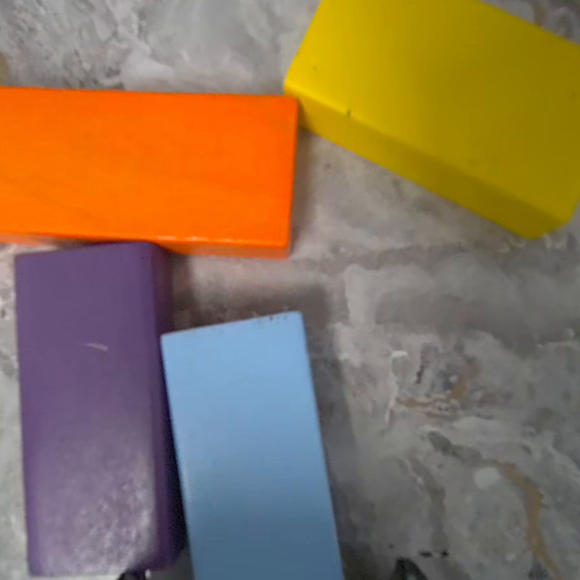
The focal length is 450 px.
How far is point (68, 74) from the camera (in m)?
0.10
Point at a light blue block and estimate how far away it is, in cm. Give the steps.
Pixel: (254, 483)
Endpoints: (183, 504), (328, 481)
Size in pixels = √((328 - 183)² + (504 - 481)²) = 147 px
Real size ≈ 2.8 cm
Depth = focal length · real size / size in pixels = 450 · 2.8 / 147 = 8.6 cm
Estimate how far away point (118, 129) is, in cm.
9.1
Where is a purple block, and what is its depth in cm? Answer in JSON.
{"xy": [94, 406], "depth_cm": 8.8}
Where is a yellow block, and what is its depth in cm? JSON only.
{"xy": [456, 86], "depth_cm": 8.7}
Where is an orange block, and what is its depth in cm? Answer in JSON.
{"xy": [80, 167], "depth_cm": 9.1}
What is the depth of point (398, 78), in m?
0.09
